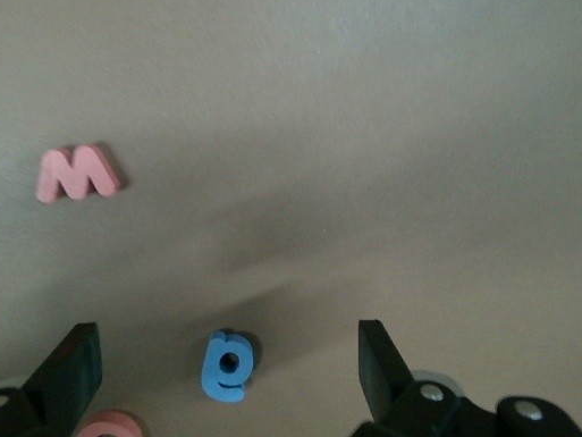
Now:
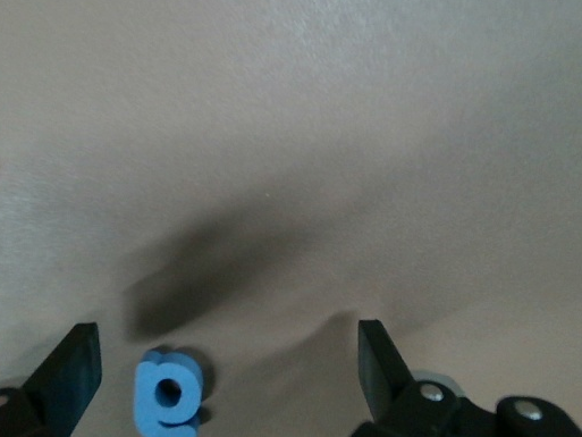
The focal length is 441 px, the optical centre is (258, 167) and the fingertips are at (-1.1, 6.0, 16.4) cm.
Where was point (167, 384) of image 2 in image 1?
[229, 357]
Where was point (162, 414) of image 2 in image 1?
[222, 378]
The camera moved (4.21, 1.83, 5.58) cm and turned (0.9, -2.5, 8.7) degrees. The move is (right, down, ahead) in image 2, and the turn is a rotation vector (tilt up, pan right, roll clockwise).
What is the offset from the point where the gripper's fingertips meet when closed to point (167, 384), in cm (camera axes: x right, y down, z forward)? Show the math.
In image 1: (229, 357)
Lens distortion: small
Without the rotation = (229, 357) rotated by (-0.9, 2.5, -8.7) degrees = (278, 366)
Parallax in x = 278 - 167 = 111 px
Pixels from centre = 278 - 258 = 20 px
Depth = (focal length * move right - pixels from centre * move ahead) / parallax = (441 * 4.21 - 20 * 5.58) / 111 = (1856.61 - 111.6) / 111 = 1745.01 / 111 = 15.7 cm
Right of the camera = (x - centre x) * depth / focal length = (167 - 258) * 15.7 / 441 = -3.2 cm
Down from the camera = (y - centre y) * depth / focal length = (384 - 167) * 15.7 / 441 = 7.7 cm
From the fingertips = (right, down, depth) - fingertips = (-3.2, 7.7, 15.7) - (-1.1, 6.0, 16.4) = (-2.1, 1.7, -0.7) cm
Between the fingers? maybe
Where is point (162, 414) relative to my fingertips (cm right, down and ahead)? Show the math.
In image 1: (222, 378)
Lens distortion: small
Without the rotation = (222, 378) rotated by (-0.9, 2.5, -8.7) degrees = (274, 388)
Parallax in x = 274 - 162 = 112 px
Pixels from centre = 274 - 258 = 16 px
Depth = (focal length * move right - pixels from centre * move ahead) / parallax = (441 * 4.21 - 16 * 5.58) / 112 = (1856.61 - 89.28) / 112 = 1767.33 / 112 = 15.8 cm
Right of the camera ~ -3.5 cm
Down from the camera ~ 9.0 cm
From the fingertips = (right, down, depth) - fingertips = (-3.5, 9.0, 15.8) - (-1.1, 6.0, 16.4) = (-2.4, 3.0, -0.6) cm
Between the fingers? no
